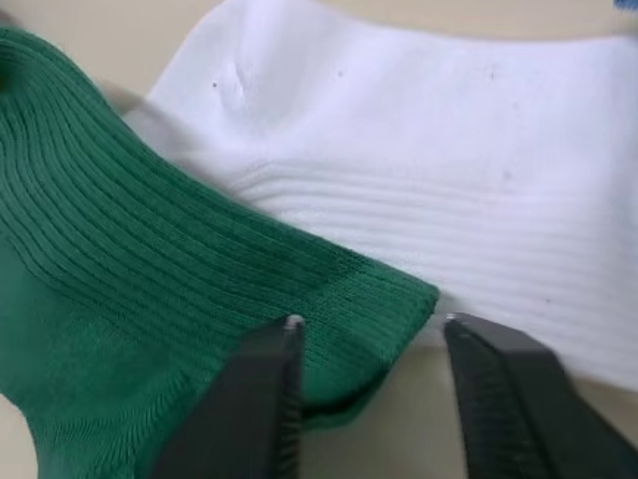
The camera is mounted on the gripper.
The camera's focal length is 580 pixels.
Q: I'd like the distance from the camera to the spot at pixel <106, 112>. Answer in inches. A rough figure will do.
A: Its depth is about 5 in.
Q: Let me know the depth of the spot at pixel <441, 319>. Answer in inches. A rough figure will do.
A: Maybe 5 in.
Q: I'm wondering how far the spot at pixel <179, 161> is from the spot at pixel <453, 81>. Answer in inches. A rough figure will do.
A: Around 3 in, point to point.
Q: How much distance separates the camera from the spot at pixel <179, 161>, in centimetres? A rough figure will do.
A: Depth: 14 cm.
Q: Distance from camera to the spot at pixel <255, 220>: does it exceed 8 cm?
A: yep
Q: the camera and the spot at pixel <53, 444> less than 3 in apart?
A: nope
